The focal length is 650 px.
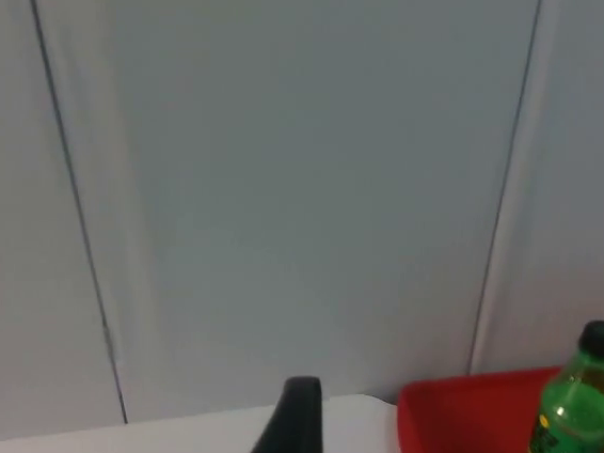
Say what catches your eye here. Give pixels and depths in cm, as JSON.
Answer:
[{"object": "upright bottle", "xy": [572, 417], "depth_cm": 51.7}, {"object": "tray", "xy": [456, 432], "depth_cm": 72.1}]

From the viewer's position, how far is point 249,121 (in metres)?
0.541

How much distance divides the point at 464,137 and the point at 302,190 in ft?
0.498

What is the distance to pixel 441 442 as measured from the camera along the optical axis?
2.326 ft

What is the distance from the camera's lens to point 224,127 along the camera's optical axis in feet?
1.773

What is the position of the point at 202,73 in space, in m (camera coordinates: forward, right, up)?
(0.511, -0.077, 0.119)

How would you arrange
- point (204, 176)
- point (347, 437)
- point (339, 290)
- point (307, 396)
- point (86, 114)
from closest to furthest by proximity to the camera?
1. point (307, 396)
2. point (86, 114)
3. point (204, 176)
4. point (339, 290)
5. point (347, 437)

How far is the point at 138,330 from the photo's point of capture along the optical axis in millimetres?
648

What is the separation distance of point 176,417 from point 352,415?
7.84 inches

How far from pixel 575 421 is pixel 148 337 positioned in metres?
0.396

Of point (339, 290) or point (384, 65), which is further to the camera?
point (339, 290)

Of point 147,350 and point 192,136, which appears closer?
point 192,136

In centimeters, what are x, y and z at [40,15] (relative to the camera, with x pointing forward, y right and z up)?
(46.7, -18.4, 14.8)

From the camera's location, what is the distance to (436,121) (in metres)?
0.572

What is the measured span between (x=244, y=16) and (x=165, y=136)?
11.5 centimetres

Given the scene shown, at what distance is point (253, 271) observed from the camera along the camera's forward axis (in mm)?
631

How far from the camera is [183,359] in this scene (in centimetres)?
68.2

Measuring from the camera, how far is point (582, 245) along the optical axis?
688 mm
